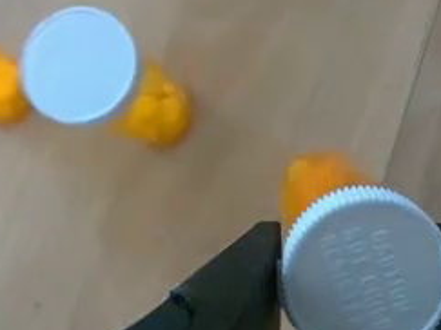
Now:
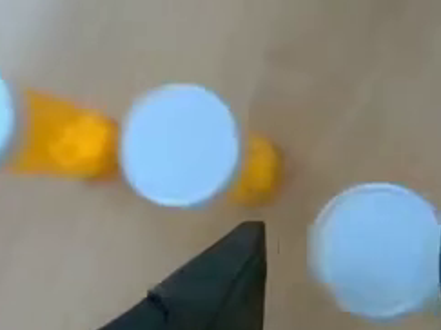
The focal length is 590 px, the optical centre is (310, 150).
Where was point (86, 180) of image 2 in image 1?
[0, 124]
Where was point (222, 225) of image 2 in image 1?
[134, 167]
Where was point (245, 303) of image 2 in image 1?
on the gripper
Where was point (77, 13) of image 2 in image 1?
out of view
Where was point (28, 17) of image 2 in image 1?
out of view
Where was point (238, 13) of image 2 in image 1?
out of view
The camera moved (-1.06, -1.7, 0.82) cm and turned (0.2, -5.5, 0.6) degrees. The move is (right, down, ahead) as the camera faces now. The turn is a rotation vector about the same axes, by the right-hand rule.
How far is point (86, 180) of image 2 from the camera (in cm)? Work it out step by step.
In image 1: (0, 124)
Lens distortion: small
With the camera's turn undone = (0, 124) rotated by (-0.2, 5.5, -0.6) degrees = (69, 130)
Parallax in y = 130 - 180 = -50 px
Pixels from centre = 130 - 150 = -20 px
Depth = (focal length · move down - pixels from centre · move ahead) / parallax = (590 · (-1.7) - (-20) · 0.82) / (-50) = (-1003 - (-16.4)) / (-50) = -986.6 / (-50) = 19.7 cm
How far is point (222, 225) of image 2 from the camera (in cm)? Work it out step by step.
In image 1: (134, 167)
Lens distortion: small
With the camera's turn undone = (134, 167) rotated by (-0.2, 5.5, -0.6) degrees = (194, 170)
Parallax in y = 170 - 225 = -55 px
Pixels from centre = 170 - 150 = 20 px
Depth = (focal length · move down - pixels from centre · move ahead) / parallax = (590 · (-1.7) - 20 · 0.82) / (-55) = (-1003 - 16.4) / (-55) = -1019.4 / (-55) = 18.5 cm
